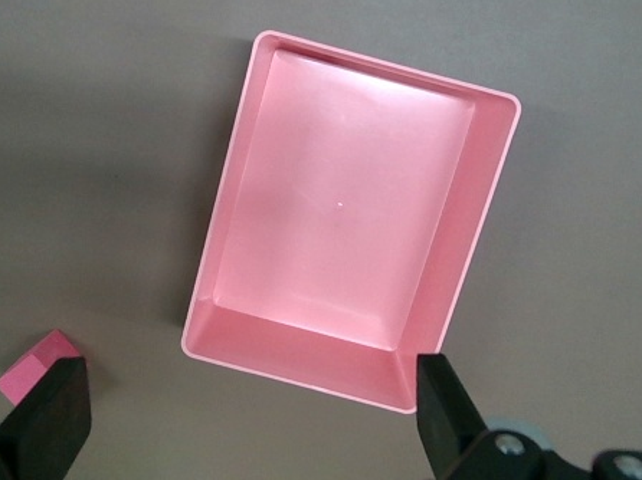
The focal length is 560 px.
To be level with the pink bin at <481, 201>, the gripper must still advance 34.7 cm.
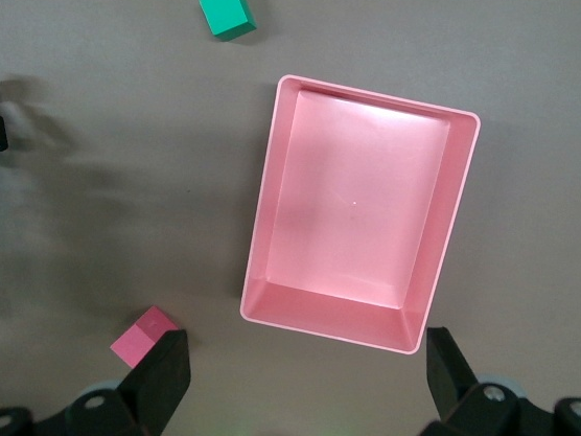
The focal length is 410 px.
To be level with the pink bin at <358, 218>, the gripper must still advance 43.6 cm.
